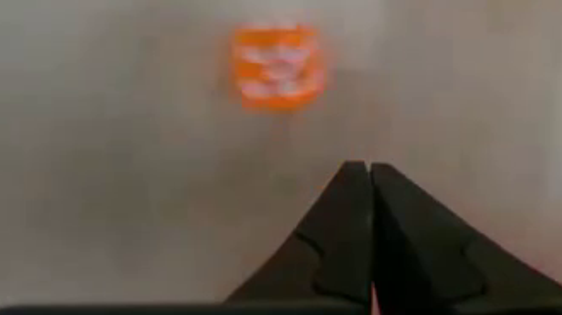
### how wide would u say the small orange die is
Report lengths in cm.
1.9 cm

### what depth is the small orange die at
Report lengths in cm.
10.9 cm

